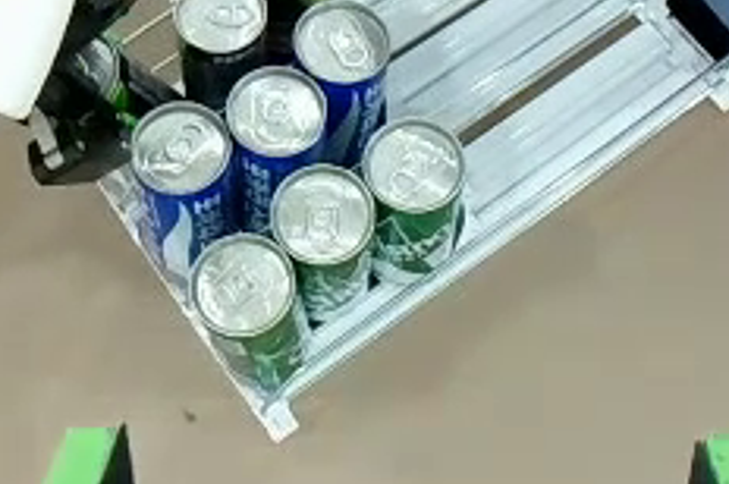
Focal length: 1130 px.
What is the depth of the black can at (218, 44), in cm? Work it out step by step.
Actual size ≈ 4.4 cm
Endpoints: (180, 44), (262, 44)
Size in pixels = 262 - 180 = 82 px
Depth = focal length · actual size / size in pixels = 1130 · 4.4 / 82 = 60.6 cm
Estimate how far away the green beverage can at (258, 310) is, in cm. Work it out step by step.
Actual size ≈ 4.4 cm
Endpoints: (212, 334), (293, 293)
Size in pixels = √((293 - 212)² + (334 - 293)²) = 91 px
Depth = focal length · actual size / size in pixels = 1130 · 4.4 / 91 = 54.6 cm
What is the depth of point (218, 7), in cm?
59.8
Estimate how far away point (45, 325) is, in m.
0.674
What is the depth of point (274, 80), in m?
0.582
